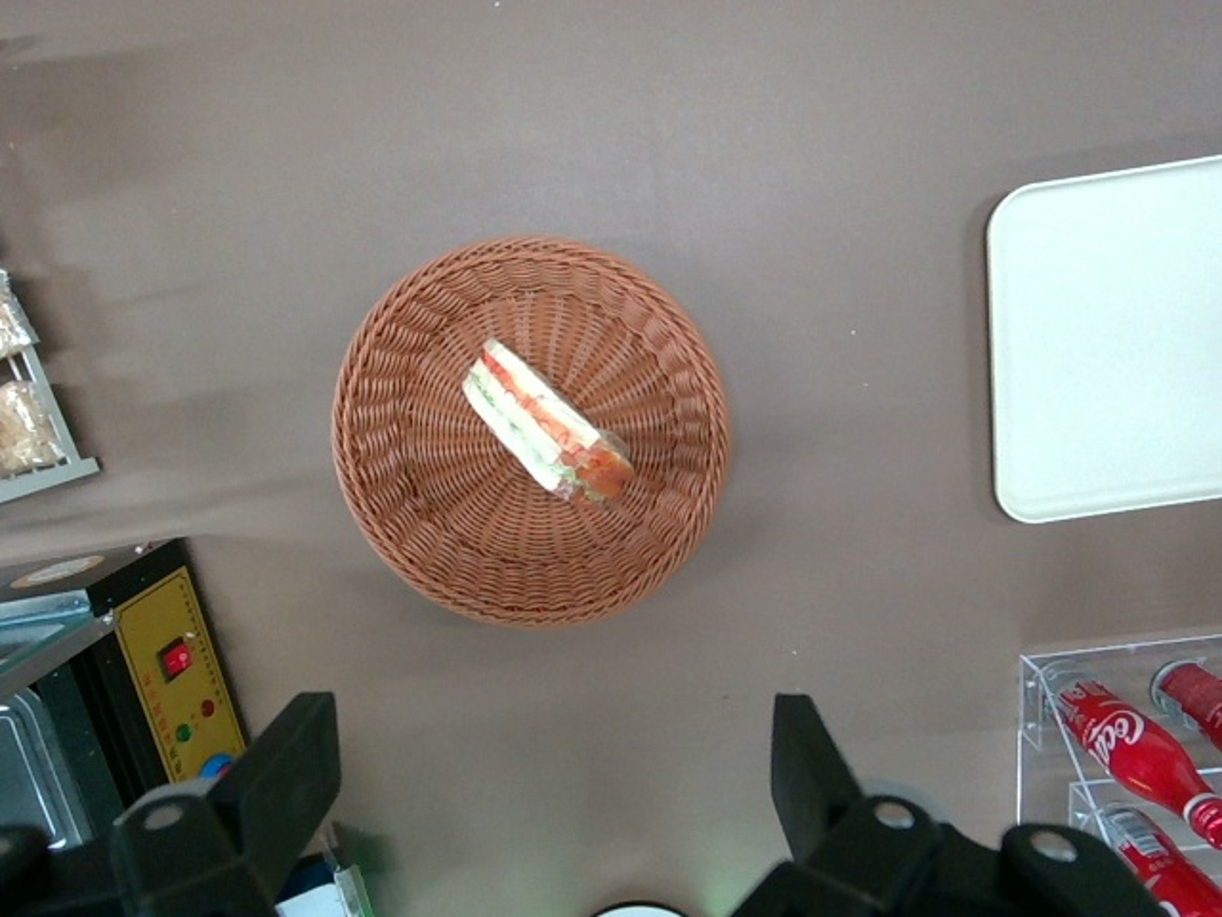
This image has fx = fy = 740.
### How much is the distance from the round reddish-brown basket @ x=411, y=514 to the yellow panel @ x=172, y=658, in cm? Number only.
21.3

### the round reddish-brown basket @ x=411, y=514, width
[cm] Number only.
29.3

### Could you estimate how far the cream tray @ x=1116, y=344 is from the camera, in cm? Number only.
57.6

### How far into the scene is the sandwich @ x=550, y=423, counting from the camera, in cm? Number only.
48.9

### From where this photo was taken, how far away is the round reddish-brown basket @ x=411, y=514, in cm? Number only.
59.4

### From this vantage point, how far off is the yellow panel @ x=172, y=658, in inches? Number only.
22.6

